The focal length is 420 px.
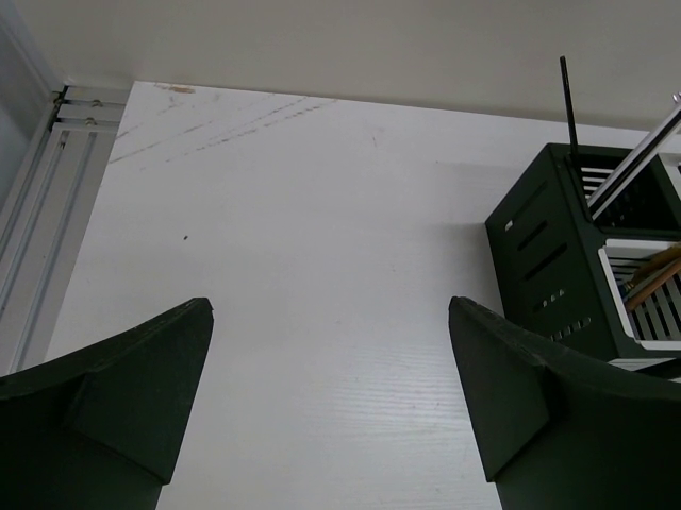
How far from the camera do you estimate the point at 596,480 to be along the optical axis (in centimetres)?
6.5

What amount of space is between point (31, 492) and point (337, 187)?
41.6 centimetres

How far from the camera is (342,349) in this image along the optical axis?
38.1 cm

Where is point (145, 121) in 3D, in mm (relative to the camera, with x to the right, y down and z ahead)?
(-226, -159, 470)

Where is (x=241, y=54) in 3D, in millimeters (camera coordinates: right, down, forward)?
(-117, -235, 471)

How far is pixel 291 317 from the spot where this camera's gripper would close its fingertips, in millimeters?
245

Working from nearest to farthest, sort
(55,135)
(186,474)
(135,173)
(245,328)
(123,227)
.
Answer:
1. (186,474)
2. (245,328)
3. (123,227)
4. (135,173)
5. (55,135)

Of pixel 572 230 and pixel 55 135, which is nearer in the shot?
pixel 572 230

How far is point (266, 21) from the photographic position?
436mm

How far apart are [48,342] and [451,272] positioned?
1.249ft

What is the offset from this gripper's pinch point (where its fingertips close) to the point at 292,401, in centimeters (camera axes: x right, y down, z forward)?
(-3.8, 10.3, 20.4)

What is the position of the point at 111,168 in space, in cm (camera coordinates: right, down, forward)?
(-24.5, -9.8, 43.6)

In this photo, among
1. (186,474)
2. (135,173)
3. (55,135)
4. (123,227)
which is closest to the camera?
(186,474)

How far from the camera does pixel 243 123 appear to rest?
48.7 cm

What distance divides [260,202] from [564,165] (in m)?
0.290

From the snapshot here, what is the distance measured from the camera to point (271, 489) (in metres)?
0.322

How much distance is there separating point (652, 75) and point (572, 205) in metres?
0.330

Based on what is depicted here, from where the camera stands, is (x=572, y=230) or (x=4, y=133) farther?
(x=4, y=133)

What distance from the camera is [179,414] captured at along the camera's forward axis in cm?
11.9

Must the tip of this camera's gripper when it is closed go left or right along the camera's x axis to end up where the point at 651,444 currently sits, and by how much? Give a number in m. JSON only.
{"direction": "right", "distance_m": 0.045}

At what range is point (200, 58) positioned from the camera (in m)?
0.474

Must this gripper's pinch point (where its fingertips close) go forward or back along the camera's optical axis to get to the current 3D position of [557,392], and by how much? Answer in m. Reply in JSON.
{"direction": "back", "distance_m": 0.077}

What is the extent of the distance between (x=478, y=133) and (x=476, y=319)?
473 millimetres

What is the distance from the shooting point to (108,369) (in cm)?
8.5

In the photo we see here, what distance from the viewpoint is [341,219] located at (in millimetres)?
444

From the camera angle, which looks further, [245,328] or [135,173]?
[135,173]

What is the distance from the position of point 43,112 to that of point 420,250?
46.7 centimetres
